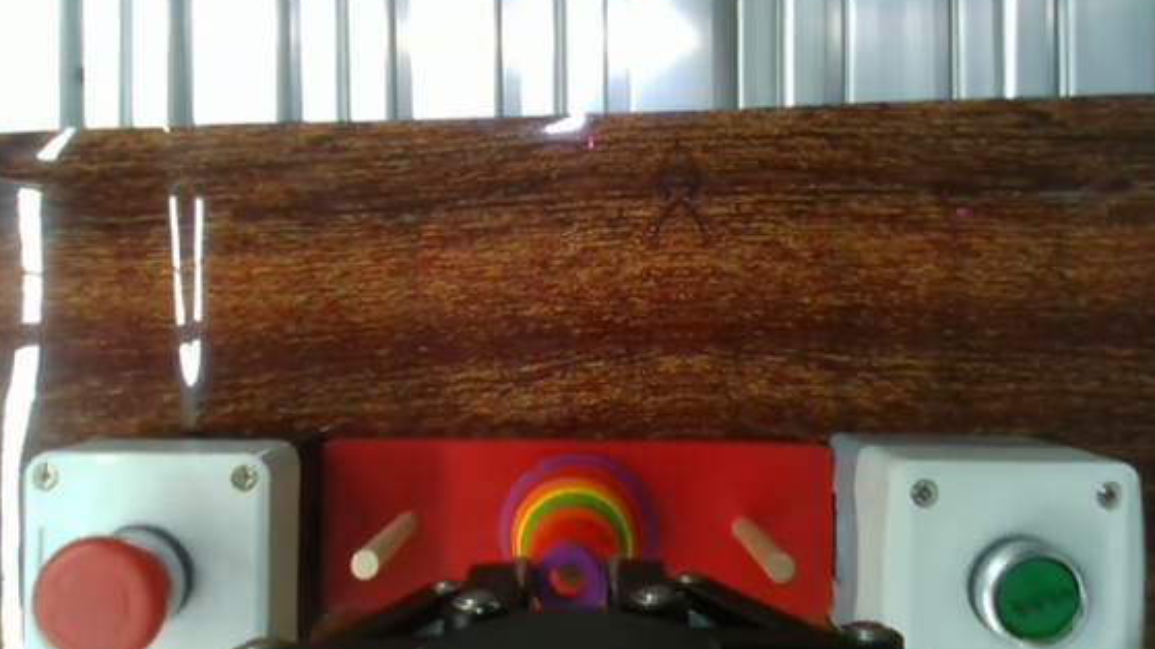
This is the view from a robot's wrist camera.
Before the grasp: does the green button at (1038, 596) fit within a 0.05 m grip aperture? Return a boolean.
true

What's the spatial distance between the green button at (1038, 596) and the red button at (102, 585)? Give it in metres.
0.25

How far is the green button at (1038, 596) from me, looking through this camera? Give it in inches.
10

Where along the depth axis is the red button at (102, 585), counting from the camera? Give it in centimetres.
24

